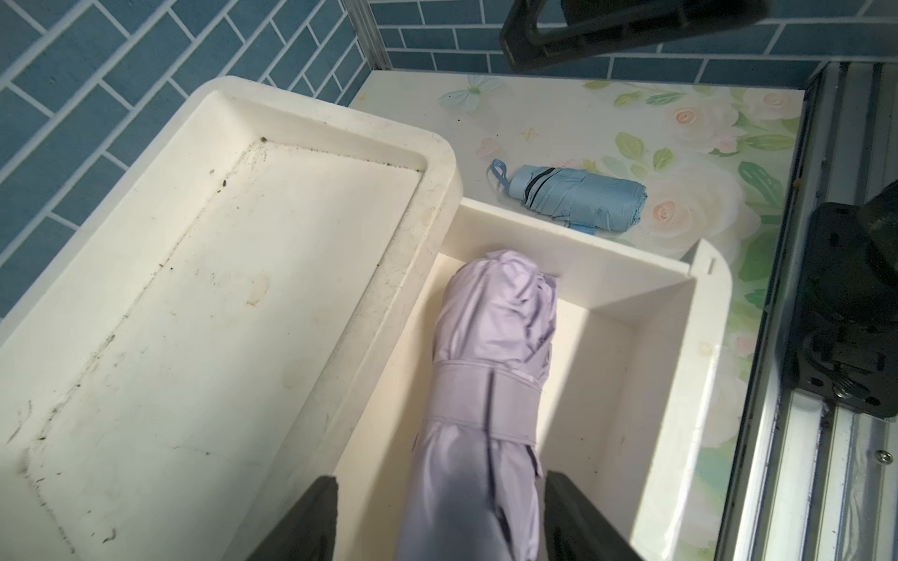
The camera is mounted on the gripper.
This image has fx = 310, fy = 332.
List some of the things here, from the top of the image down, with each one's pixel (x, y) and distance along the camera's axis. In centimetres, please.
1. blue folded umbrella: [586, 201]; 37.6 cm
2. white plastic tray: [212, 341]; 16.6 cm

